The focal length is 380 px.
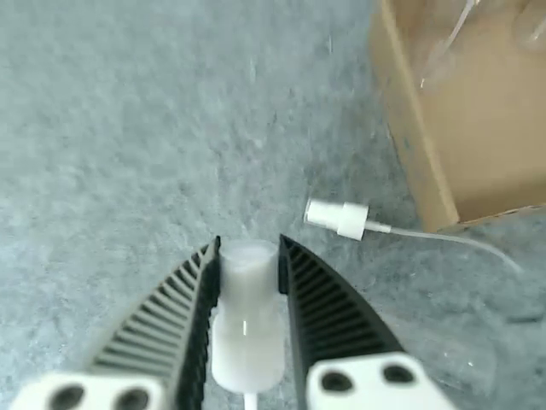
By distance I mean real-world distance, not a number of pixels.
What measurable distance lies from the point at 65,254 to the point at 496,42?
39.8 centimetres

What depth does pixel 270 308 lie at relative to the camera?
0.436ft

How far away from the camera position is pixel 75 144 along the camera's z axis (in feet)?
1.14

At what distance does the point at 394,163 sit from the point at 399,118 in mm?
40

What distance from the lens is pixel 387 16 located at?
0.28 meters

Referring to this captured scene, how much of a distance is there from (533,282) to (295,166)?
197 mm

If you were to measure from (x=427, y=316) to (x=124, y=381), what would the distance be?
0.26 m

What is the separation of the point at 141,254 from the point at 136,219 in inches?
1.16

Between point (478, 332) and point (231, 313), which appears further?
point (478, 332)

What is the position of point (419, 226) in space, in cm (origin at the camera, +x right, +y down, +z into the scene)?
(11.6, 1.4, 30.3)

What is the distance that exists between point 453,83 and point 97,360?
32.6 centimetres

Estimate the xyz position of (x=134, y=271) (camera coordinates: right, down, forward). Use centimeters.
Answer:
(-11.2, 5.1, 31.3)

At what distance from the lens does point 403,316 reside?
28.6cm

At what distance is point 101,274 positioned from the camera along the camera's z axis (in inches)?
12.43

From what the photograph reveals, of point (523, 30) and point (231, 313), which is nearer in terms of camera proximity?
point (231, 313)

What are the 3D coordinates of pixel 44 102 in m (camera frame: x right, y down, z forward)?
(-0.212, -0.099, 0.360)

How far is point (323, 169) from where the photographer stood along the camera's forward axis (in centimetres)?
32.4

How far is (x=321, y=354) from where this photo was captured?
8.6cm

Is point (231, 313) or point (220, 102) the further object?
point (220, 102)

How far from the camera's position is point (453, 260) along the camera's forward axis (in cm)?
28.9

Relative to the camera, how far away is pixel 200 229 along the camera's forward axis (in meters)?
0.32
